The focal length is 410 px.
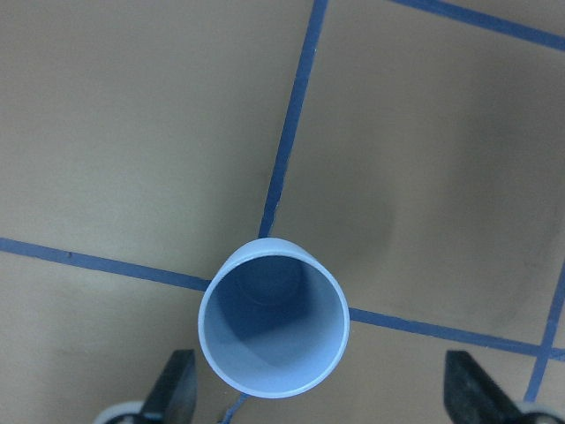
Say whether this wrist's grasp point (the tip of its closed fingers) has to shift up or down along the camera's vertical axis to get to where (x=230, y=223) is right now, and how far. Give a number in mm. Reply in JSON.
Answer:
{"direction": "up", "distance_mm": 49}

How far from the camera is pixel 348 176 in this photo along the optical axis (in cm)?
33.0

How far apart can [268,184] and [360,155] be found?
77 millimetres

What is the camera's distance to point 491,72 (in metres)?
0.326

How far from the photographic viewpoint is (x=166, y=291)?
13.15 inches

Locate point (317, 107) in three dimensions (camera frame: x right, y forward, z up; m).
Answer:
(0.024, 0.323, 0.082)

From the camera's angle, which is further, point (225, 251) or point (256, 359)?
point (225, 251)

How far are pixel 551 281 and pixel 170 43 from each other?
0.369 m

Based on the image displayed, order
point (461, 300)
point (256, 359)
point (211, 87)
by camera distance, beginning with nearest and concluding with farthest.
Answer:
point (256, 359), point (211, 87), point (461, 300)

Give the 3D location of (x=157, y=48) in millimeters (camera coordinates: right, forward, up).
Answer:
(-99, 313, 125)

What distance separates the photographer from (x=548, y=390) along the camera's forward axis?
36.0cm

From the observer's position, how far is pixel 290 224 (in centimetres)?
33.3

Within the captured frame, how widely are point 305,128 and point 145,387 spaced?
25.3 centimetres

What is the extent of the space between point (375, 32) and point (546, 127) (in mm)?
160

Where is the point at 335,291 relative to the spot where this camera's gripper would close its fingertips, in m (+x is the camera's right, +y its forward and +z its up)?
(0.017, 0.077, 0.012)

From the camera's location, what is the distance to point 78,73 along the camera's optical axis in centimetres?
31.2

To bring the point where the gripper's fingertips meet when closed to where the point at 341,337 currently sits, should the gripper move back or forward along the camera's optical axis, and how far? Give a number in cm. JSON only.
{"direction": "forward", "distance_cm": 7.2}

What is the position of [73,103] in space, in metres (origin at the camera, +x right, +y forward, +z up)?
(-0.164, 0.314, 0.083)

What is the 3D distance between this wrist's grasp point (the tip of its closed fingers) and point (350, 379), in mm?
212

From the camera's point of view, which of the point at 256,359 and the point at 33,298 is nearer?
the point at 256,359

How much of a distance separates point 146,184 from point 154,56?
99 mm

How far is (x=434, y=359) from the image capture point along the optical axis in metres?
0.351

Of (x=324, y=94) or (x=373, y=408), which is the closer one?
(x=324, y=94)

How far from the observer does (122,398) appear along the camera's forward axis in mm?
342

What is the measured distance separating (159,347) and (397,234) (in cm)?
21.9

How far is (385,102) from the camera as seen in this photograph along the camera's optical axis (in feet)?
1.066

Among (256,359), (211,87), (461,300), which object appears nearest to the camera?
(256,359)
